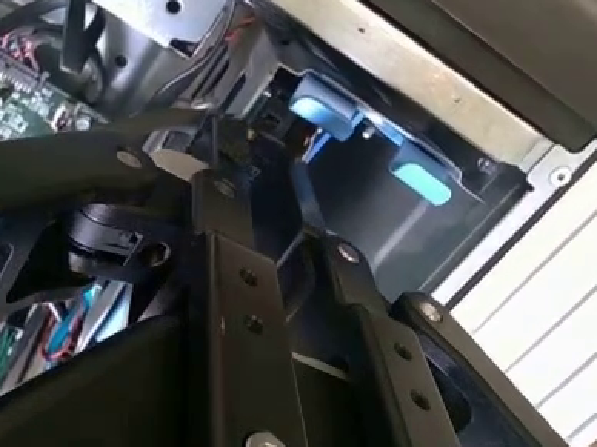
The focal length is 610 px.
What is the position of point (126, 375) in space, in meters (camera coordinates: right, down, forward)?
(-0.021, 0.019, 0.073)

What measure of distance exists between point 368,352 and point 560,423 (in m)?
0.396

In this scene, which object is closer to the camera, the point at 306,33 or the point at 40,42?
the point at 306,33

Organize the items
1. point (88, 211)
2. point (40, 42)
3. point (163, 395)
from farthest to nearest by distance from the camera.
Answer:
point (40, 42) > point (88, 211) > point (163, 395)

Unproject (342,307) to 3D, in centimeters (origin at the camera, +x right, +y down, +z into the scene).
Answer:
(0.7, 1.4, 10.4)

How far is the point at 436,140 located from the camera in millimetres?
161

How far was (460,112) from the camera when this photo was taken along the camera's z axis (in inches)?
5.62

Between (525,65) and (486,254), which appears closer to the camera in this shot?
(525,65)

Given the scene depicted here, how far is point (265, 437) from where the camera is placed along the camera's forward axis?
0.222ft

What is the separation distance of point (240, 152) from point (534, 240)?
27.3 centimetres

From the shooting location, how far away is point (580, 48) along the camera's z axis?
0.452ft

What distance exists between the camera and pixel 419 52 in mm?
135

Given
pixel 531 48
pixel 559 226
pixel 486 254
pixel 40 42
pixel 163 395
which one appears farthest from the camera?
pixel 559 226

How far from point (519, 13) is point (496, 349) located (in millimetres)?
300

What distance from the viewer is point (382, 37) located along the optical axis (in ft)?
0.434

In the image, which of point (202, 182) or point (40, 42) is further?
point (40, 42)

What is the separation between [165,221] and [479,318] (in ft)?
1.032

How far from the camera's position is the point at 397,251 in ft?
0.658

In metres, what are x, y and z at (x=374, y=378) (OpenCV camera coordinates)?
(0.010, 0.021, 0.087)

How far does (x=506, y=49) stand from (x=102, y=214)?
9.3 cm

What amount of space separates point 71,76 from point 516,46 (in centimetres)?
20.7

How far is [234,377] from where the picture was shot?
7.3cm

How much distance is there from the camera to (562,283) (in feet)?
1.242
